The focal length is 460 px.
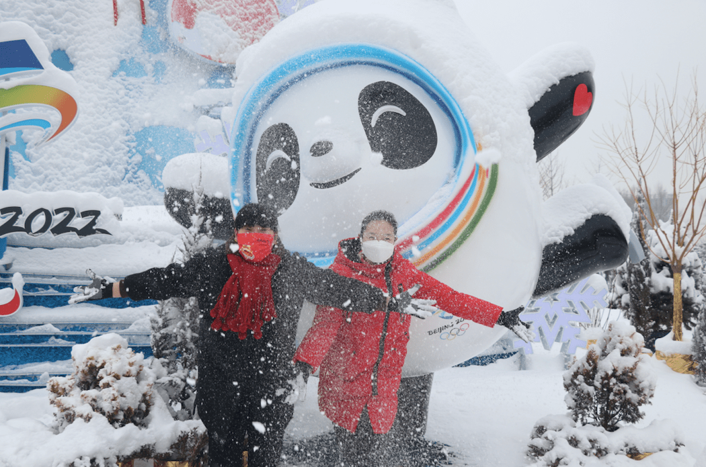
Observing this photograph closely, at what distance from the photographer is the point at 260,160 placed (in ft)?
8.13

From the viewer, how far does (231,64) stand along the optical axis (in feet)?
18.0

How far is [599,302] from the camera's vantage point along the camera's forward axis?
4.51 m

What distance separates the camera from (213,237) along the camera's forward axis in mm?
2891

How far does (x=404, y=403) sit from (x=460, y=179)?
132cm

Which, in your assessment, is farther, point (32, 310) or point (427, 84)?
point (32, 310)

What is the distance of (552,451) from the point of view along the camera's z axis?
2475 millimetres

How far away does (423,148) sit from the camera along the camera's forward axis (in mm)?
2162

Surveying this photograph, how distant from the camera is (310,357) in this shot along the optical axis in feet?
6.34

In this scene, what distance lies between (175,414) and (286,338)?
34.7 inches

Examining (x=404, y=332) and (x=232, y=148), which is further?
(x=232, y=148)

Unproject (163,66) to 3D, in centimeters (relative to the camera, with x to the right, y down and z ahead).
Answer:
(-221, -195, 534)

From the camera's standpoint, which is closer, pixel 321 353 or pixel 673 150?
pixel 321 353

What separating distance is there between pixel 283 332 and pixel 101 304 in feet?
8.73

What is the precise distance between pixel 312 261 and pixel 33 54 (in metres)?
2.99

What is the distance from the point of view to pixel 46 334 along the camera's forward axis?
376 cm

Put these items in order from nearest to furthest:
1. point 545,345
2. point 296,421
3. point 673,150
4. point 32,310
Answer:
point 296,421, point 32,310, point 545,345, point 673,150

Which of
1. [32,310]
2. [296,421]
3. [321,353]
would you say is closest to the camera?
[321,353]

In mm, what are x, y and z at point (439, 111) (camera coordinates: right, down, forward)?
(403, -568, 2139)

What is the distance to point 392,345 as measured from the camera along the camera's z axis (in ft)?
6.63

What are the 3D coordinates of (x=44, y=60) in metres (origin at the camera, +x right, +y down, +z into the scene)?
(-2.42, -1.35, 3.59)

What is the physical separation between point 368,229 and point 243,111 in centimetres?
100

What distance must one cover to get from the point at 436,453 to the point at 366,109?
79.0 inches
